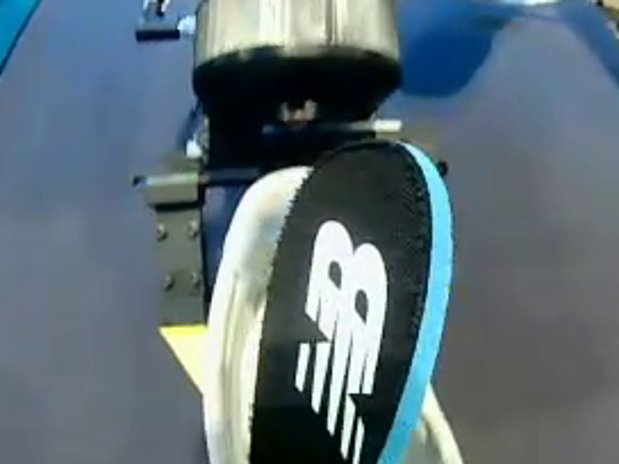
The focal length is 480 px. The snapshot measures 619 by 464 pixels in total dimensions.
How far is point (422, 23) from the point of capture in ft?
1.32

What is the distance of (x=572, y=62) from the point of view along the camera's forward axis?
406 millimetres

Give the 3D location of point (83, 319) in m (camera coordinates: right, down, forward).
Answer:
(-0.126, 0.044, 0.242)

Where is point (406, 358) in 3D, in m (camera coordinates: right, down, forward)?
(0.019, 0.025, 0.092)

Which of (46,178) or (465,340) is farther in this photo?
(46,178)

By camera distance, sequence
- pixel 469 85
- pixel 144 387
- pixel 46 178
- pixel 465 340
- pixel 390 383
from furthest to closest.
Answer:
pixel 469 85 > pixel 46 178 > pixel 465 340 > pixel 144 387 > pixel 390 383

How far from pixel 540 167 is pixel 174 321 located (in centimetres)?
27.4

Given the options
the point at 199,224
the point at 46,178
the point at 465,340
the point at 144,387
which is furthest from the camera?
the point at 46,178

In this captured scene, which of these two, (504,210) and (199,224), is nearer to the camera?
(199,224)

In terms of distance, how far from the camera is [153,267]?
261 millimetres

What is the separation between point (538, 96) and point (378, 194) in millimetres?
329

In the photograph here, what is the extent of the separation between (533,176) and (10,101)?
0.41 metres

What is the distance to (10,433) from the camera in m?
0.20

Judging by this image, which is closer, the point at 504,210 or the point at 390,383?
the point at 390,383

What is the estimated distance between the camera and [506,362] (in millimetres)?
244

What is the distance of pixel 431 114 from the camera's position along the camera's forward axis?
1.112ft

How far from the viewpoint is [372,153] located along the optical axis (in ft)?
0.38

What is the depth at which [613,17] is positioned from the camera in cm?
195.3

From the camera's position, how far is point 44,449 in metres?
0.20

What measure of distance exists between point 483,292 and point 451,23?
0.28 m

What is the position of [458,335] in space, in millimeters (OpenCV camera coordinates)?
(82, 56, 251)

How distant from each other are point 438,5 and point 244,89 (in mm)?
364

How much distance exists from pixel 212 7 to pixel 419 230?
9.2 cm
